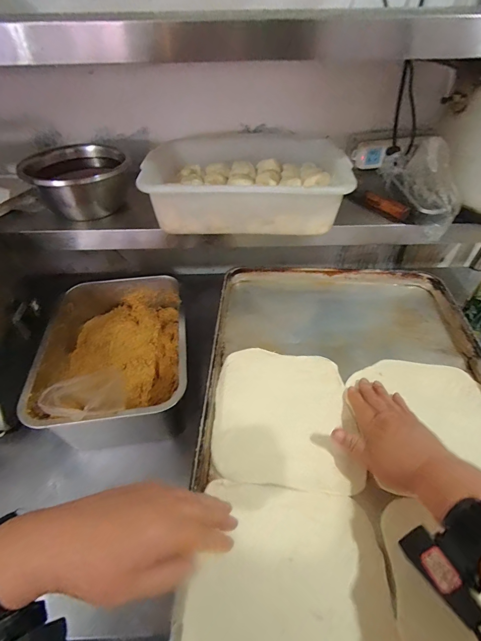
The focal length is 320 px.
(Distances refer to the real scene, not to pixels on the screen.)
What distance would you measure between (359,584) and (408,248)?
93.1cm

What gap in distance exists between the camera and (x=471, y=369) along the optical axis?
1.590 feet

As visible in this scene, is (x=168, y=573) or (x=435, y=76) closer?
(x=168, y=573)

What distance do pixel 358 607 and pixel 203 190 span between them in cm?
53.0

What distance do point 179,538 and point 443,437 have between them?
35.3 cm

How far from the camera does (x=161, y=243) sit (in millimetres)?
636

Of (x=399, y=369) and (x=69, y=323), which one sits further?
(x=69, y=323)

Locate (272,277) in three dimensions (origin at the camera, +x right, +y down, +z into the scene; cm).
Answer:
(6.2, -8.5, 63.8)

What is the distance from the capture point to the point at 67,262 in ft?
3.028

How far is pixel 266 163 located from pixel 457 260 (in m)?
0.733

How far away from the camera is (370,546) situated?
33.5 centimetres

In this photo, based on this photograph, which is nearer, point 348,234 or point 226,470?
point 226,470

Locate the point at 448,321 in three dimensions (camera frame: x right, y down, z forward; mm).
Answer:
(355, 1, 554)

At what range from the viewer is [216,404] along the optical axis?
0.448 meters

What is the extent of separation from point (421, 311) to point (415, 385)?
168 millimetres

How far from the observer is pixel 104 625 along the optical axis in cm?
47.2

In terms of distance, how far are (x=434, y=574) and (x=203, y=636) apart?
20.9 cm

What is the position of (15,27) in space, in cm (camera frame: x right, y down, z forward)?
(-27.2, -35.5, 39.3)

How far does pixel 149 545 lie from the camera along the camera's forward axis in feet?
0.759

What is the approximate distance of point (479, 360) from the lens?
48.1 cm

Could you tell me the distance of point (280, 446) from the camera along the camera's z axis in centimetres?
41.5

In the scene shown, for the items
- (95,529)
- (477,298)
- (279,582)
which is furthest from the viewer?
(477,298)

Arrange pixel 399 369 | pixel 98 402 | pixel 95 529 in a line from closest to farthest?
pixel 95 529
pixel 98 402
pixel 399 369
